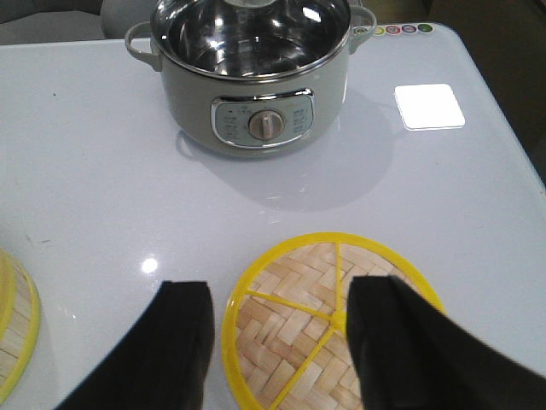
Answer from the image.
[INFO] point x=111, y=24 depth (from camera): 30 inches.
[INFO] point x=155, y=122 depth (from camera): 24 inches.
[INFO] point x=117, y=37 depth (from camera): 30 inches.
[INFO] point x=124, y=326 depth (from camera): 17 inches.
